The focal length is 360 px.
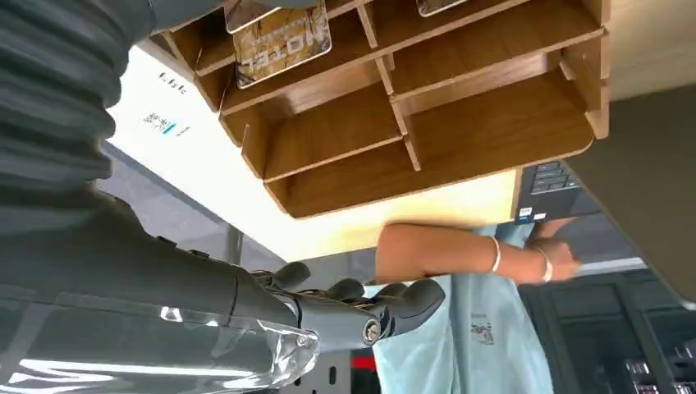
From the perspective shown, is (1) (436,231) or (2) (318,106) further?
(1) (436,231)

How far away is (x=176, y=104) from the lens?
11.96 inches

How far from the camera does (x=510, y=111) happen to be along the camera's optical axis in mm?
221

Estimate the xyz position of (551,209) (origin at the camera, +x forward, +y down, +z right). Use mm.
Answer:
(534, 15, 306)

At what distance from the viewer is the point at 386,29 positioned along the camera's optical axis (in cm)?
18.5

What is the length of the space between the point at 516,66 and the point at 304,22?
0.445 ft

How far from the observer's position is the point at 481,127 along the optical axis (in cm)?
22.3

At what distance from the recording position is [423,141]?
23.6 centimetres

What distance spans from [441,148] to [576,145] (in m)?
0.074

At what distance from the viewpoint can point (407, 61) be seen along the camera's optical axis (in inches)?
7.99

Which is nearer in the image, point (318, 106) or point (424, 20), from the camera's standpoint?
point (424, 20)

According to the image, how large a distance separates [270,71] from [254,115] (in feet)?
0.245

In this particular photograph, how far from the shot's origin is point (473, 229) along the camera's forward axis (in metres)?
0.618

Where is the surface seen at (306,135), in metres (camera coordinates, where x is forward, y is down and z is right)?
(0.244, -0.045, -0.029)

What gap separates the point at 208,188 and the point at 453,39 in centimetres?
35.7

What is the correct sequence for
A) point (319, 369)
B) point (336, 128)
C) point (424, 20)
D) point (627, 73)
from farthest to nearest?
1. point (319, 369)
2. point (627, 73)
3. point (336, 128)
4. point (424, 20)

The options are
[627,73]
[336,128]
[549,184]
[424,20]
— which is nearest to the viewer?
[424,20]

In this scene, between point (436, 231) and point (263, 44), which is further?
point (436, 231)

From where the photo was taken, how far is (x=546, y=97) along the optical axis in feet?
0.706

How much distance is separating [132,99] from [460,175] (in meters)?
0.276

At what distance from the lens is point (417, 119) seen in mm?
247

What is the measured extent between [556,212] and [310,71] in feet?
1.622

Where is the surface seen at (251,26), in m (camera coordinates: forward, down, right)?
(0.186, -0.091, -0.051)
